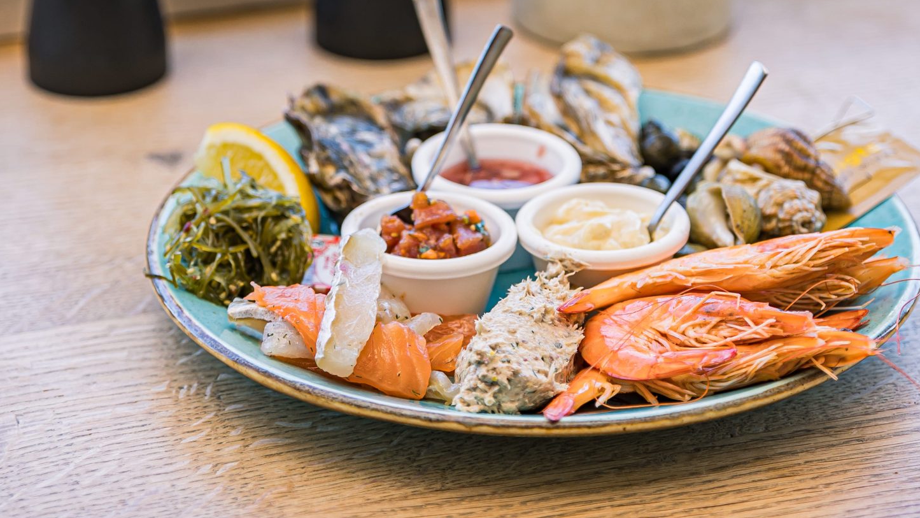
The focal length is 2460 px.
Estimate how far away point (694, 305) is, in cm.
89.6
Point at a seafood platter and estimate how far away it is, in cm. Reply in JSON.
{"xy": [538, 251], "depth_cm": 92.7}
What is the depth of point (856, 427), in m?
0.895
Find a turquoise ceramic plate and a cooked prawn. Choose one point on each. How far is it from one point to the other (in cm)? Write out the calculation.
Turquoise ceramic plate: at (525, 424), depth ~ 85.8 cm
Cooked prawn: at (760, 269), depth ~ 91.3 cm
Difference in the image plane ~ 9.8 cm
Depth difference = 91.3 - 85.8 = 5.5 cm
Distance = sqrt(difference in the image plane**2 + depth difference**2) = sqrt(9.8**2 + 5.5**2) = 11.2 cm
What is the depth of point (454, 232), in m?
0.922
